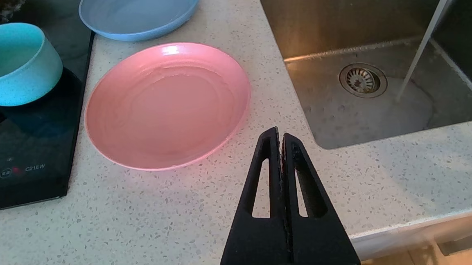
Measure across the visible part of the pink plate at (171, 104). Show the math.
Actual span: about 20.9 cm
Opposite edges: (90, 139), (245, 73)
Apparent span = sqrt((245 - 90)^2 + (139 - 73)^2) = 168 px
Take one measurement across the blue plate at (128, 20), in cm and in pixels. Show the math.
Actual span: about 17.3 cm
Opposite edges: (81, 20), (187, 20)
Apparent span = 187 - 81 = 106 px
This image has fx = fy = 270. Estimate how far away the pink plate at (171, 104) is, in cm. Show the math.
Depth = focal length * actual span / apparent span = 270 * 20.9 / 168 = 33.6 cm
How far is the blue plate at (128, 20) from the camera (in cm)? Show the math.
Depth = focal length * actual span / apparent span = 270 * 17.3 / 106 = 44.1 cm
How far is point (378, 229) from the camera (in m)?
0.26
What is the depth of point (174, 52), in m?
0.39
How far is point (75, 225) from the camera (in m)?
0.28
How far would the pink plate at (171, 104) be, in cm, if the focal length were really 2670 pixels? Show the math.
Depth = focal length * actual span / apparent span = 2670 * 20.9 / 168 = 332.2 cm
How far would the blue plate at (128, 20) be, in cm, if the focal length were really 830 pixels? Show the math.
Depth = focal length * actual span / apparent span = 830 * 17.3 / 106 = 135.5 cm
